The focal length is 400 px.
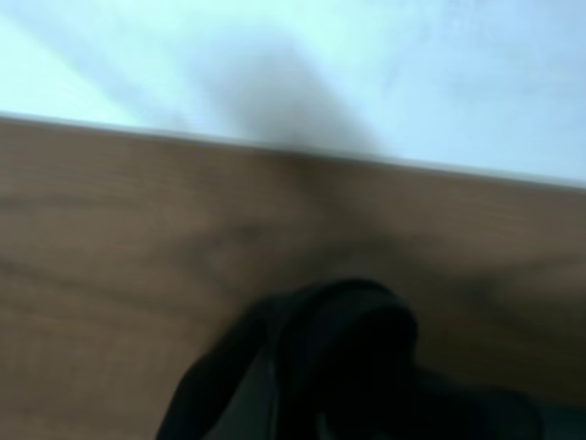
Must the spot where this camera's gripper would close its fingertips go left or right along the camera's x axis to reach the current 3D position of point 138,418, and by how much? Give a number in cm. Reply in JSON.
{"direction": "left", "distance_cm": 8.8}

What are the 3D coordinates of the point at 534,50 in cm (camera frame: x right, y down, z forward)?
(13.2, -9.3, 21.4)

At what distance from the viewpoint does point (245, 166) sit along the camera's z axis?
0.312 m

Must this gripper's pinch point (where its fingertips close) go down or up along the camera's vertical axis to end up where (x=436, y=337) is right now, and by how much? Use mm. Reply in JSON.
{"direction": "down", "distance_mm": 43}

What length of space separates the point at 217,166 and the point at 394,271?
15.5 centimetres

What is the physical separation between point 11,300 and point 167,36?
0.631ft

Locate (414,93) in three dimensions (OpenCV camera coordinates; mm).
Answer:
(77, -80, 249)

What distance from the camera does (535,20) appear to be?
19.9 cm

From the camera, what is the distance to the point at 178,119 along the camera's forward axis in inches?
11.64

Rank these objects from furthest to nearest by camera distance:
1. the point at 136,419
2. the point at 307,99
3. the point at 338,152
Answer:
the point at 338,152 → the point at 307,99 → the point at 136,419

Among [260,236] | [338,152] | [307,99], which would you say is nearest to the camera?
[307,99]

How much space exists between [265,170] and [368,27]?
0.133 meters

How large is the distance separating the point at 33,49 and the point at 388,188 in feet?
0.860

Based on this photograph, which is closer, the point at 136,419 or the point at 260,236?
the point at 136,419

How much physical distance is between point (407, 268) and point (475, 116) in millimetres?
112

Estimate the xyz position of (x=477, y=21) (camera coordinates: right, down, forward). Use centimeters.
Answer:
(9.6, -10.3, 20.3)

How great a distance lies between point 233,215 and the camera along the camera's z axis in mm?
291

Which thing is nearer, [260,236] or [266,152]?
[260,236]

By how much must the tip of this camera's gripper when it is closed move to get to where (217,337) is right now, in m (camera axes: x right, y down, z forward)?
(-0.047, 0.040, 0.154)

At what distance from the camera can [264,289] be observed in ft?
0.875

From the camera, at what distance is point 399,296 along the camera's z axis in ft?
0.885

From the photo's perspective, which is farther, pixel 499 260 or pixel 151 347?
pixel 499 260

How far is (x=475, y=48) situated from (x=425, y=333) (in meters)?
0.175

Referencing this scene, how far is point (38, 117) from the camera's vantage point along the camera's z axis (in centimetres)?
31.2

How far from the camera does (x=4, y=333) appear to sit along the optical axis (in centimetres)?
24.2

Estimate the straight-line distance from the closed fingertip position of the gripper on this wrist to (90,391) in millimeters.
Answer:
191

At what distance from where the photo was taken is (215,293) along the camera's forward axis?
0.862ft
